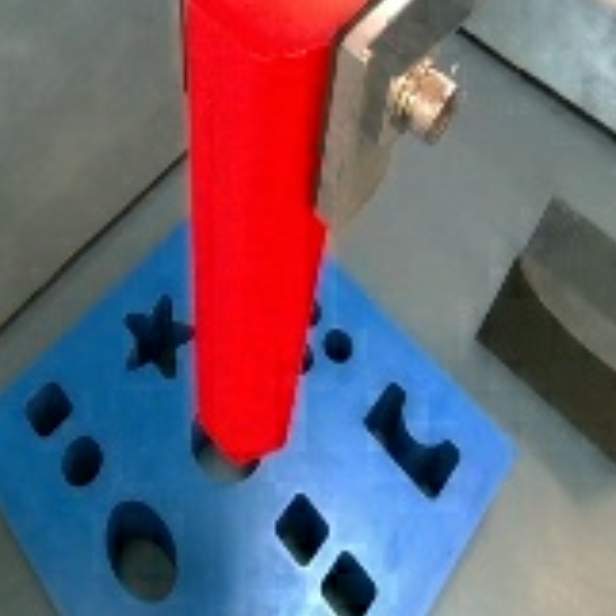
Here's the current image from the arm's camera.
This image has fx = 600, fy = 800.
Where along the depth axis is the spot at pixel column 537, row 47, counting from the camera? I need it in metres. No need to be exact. The spot at pixel column 537, row 47 is at a depth of 0.58 metres.
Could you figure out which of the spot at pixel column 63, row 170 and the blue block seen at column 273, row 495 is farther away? Of the spot at pixel column 63, row 170 and the blue block seen at column 273, row 495, the more remote from the camera is the spot at pixel column 63, row 170.
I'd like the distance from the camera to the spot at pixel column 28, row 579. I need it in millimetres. The camera sees the spot at pixel column 28, row 579 at a depth of 340 millimetres.
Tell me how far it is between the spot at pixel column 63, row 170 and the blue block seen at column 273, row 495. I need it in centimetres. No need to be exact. As the crow flies, the spot at pixel column 63, row 170 to the blue block seen at column 273, row 495 is 23 centimetres.
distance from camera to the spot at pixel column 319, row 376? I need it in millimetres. From where the picture was taken, the spot at pixel column 319, row 376 is about 368 millimetres away.
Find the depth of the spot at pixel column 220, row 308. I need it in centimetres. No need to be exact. From the lens, the spot at pixel column 220, row 308 is about 17 centimetres away.
